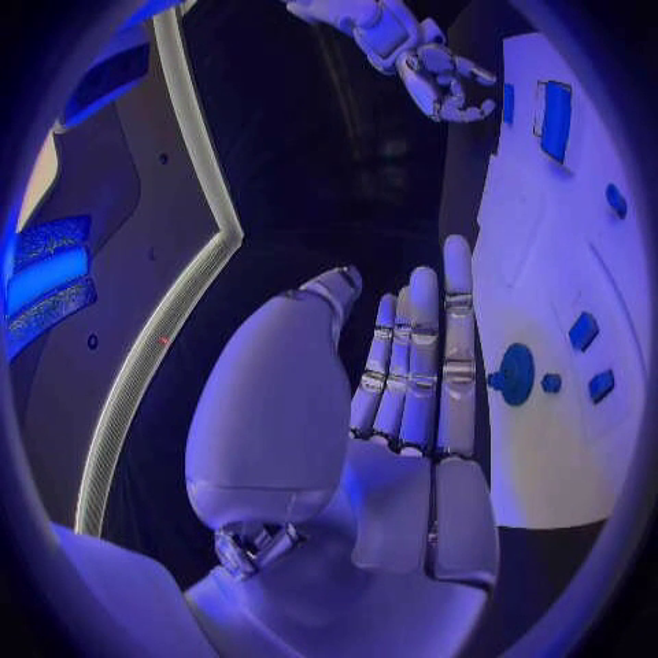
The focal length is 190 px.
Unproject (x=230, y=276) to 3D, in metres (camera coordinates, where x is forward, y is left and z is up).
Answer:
(1.214, 0.730, 0.301)

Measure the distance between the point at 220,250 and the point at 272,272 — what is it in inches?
22.41

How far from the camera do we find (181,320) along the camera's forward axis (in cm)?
109.4

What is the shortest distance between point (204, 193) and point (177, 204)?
222 mm

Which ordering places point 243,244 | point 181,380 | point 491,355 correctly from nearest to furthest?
point 491,355
point 181,380
point 243,244

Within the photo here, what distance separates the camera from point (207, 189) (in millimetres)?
1062

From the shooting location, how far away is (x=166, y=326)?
1006mm

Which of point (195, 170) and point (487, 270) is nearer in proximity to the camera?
point (487, 270)

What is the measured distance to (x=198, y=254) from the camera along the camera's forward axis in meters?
1.140

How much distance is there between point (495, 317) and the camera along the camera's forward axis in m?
0.208

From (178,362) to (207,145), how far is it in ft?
4.204

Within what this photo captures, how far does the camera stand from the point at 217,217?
1179mm

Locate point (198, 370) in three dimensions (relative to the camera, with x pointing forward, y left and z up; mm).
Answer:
(916, 787, -204)

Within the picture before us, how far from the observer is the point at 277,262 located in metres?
1.129

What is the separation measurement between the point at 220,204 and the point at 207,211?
0.346 feet

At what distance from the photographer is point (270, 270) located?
3.654ft

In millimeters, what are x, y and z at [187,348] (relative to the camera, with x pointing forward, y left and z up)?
(1002, 952, -112)

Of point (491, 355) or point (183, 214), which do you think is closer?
point (491, 355)

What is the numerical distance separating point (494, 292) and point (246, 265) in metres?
1.361

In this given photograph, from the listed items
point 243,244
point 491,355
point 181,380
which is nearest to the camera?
point 491,355

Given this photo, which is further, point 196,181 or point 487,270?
point 196,181

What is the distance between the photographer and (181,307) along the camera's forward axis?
42.69 inches

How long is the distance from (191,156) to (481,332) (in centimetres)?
174.3
